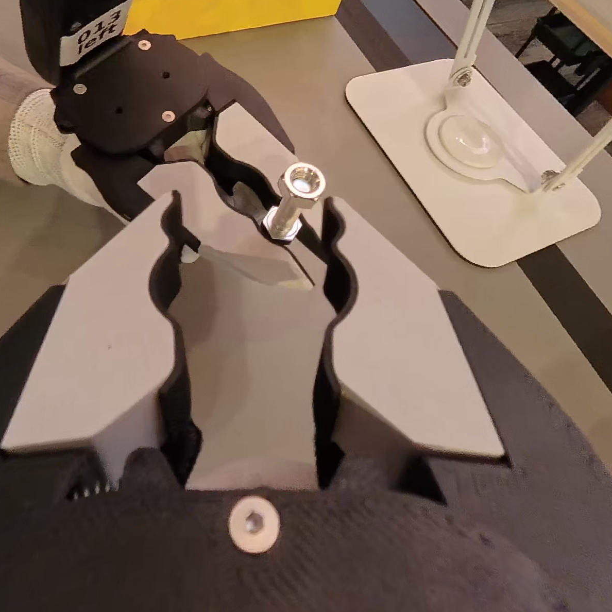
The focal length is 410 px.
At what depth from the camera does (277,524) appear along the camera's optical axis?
5.5cm

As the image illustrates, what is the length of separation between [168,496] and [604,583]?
52mm

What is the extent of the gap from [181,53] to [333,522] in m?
0.21

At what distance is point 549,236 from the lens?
0.38m

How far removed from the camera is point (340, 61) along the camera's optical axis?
40.8 cm

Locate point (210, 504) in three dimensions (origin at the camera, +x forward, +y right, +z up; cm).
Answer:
(5.5, -1.2, -2.4)

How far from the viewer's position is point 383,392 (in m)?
0.08

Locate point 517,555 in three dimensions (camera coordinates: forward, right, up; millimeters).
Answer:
(57, 23, -28)

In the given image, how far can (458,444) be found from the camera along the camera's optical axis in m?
0.07

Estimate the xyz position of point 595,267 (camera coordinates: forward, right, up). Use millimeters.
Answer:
(382, 237, 38)

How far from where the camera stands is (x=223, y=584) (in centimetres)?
4.9

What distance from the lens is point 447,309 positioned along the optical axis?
9.3cm

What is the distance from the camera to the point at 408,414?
0.07m

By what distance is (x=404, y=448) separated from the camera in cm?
7.0

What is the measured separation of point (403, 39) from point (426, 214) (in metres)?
0.24
